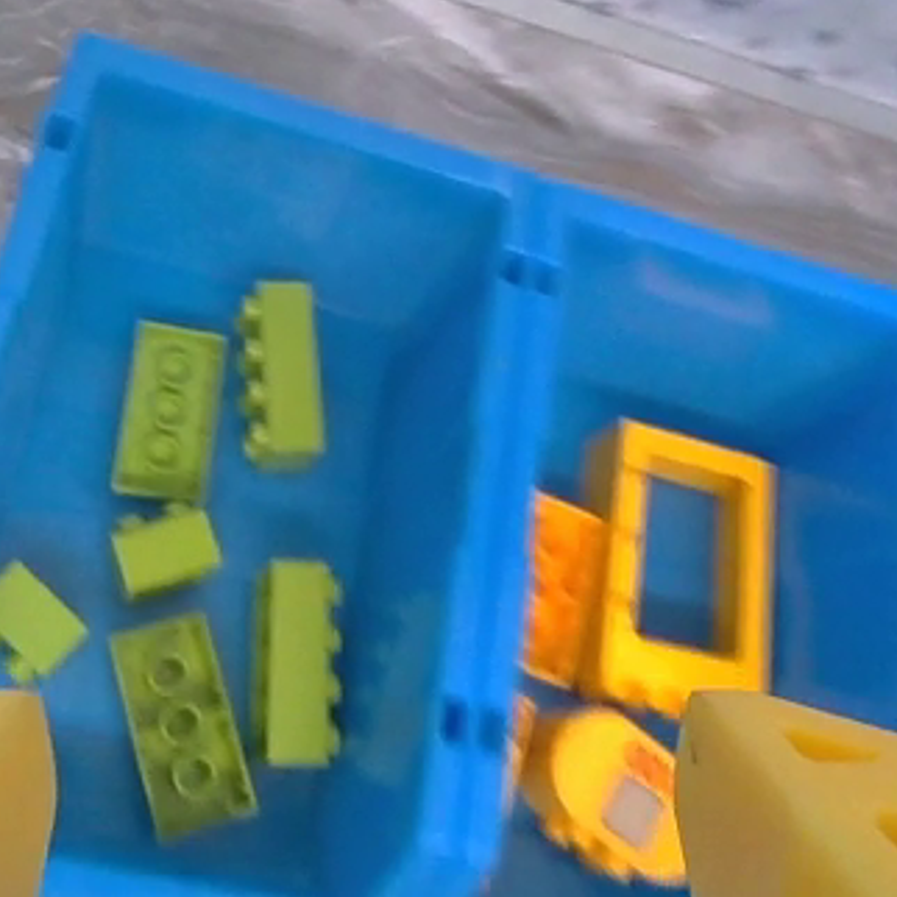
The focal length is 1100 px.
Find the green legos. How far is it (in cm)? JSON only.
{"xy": [182, 717], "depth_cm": 34.9}
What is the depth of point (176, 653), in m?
0.350
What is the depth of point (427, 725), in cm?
28.3
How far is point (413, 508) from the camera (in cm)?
35.4
